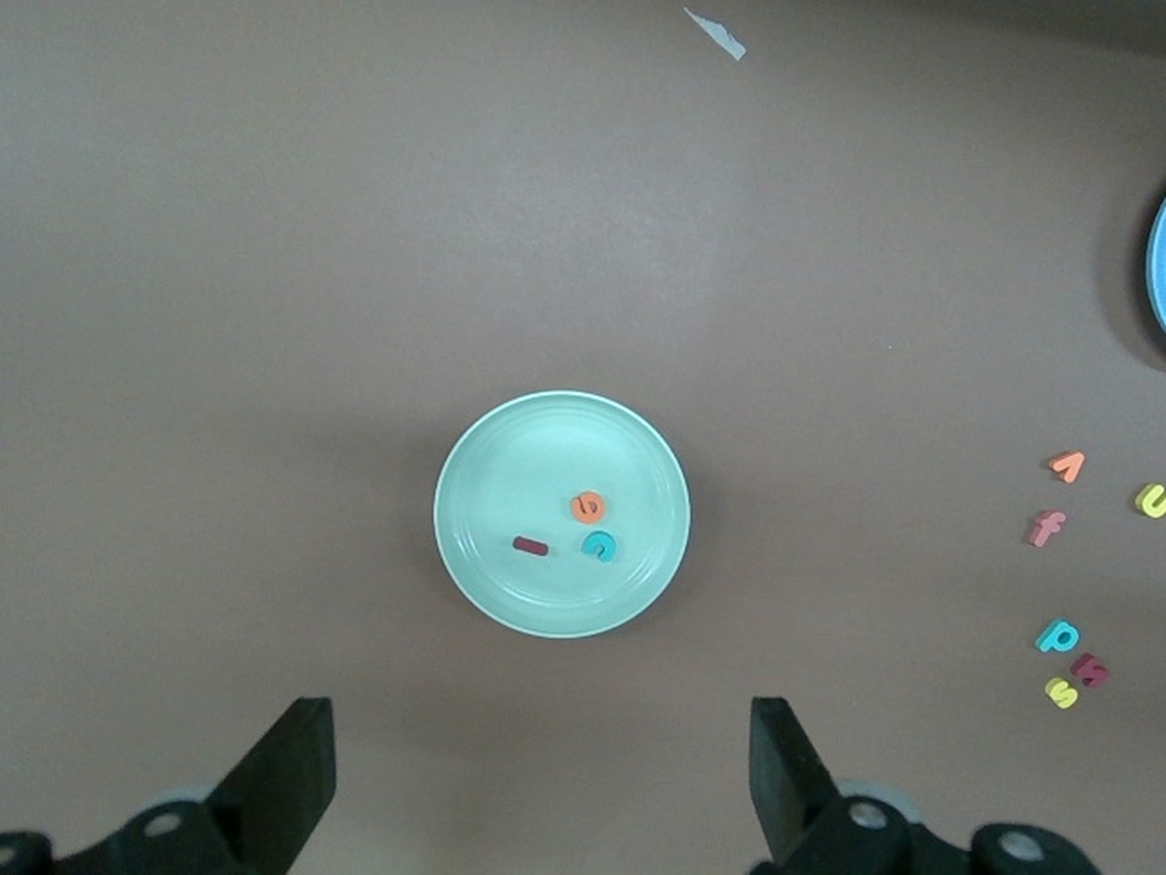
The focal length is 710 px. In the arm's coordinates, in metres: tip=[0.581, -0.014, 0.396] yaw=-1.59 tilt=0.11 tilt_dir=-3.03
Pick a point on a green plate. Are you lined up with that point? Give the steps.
Green plate: at (543, 447)
Going straight down, the gripper lands at: (567, 422)
Error right in the image ≈ -0.020 m
Error up in the image ≈ -0.019 m
Image right, in the arm's axes = (cos(yaw), sin(yaw)) = (cos(-1.59), sin(-1.59)) = (-0.019, -1.000)
Image up, in the arm's axes = (-sin(yaw), cos(yaw)) = (1.000, -0.019)
Move = error right × image right + error up × image up = -0.020 × (-0.019, -1.000) + (-0.019) × (1.000, -0.019) = (-0.019, 0.020) m
New position = tip + move = (0.581, -0.014) + (-0.019, 0.020) = (0.562, 0.006) m
Length of the move = √((-0.019)² + 0.020²) = 0.028 m
Lined up (within 0.02 m)? 0.028 ≥ 0.02, so no
